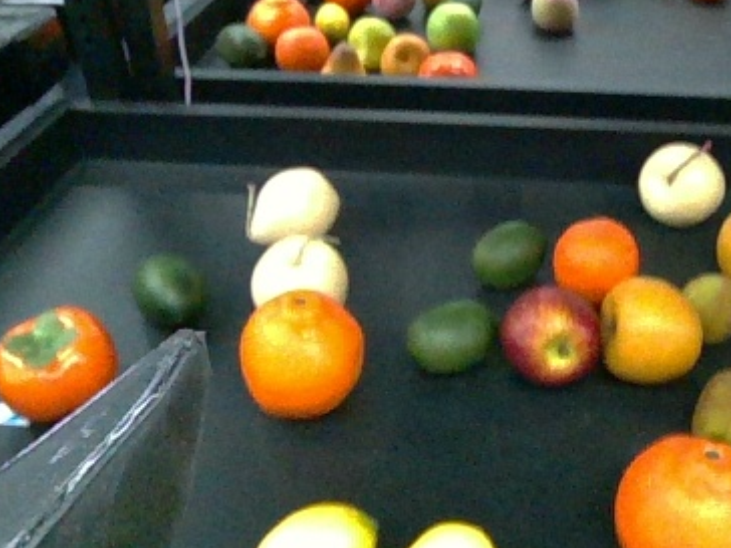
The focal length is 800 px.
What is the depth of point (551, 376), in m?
0.637
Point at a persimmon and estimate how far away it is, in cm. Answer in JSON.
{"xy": [51, 362], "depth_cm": 59.5}
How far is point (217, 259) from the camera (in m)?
0.823
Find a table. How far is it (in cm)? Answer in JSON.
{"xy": [480, 464], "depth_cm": 59.4}
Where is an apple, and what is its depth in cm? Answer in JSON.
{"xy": [551, 334], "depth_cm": 63.7}
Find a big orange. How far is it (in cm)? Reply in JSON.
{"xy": [695, 518], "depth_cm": 47.4}
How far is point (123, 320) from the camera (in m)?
0.744
